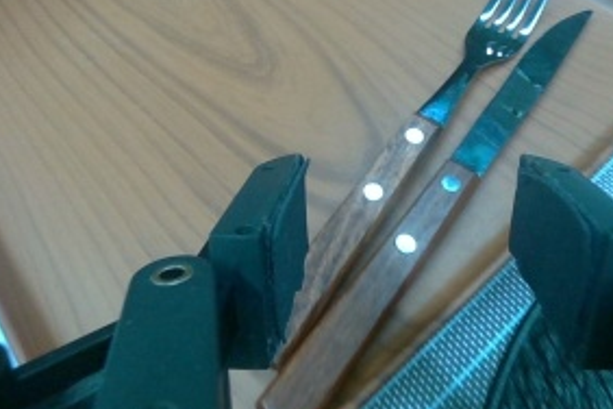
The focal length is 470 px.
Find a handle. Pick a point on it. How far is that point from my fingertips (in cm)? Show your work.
Where the fingertips would meet: pixel (410, 208), depth ~ 11.2 cm
Handle: pixel (346, 229), depth ~ 14.8 cm
Ahead = object depth - fingertip depth = 14.8 - 11.2 = 3.6 cm
Right of the fingertips ~ -1.7 cm
Down from the fingertips ~ 0.9 cm
Total distance = sqrt(ahead**2 + right**2 + down**2) = sqrt(3.6**2 + (-1.7)**2 + 0.9**2) = 4.1 cm
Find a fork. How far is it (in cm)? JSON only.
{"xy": [501, 31], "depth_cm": 20.4}
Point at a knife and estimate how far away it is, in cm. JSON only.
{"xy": [298, 392], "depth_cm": 12.3}
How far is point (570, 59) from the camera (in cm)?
19.7
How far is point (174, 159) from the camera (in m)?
0.176
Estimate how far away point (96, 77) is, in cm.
19.8
